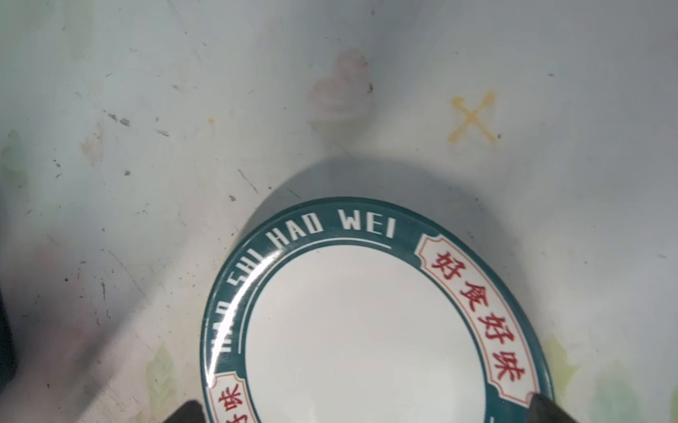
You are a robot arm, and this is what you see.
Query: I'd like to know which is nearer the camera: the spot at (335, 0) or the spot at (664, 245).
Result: spot at (664, 245)
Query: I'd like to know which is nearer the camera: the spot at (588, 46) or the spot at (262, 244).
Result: spot at (588, 46)
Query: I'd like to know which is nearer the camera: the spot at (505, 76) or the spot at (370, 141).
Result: spot at (505, 76)
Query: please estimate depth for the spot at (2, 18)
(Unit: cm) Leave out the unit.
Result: 28.6
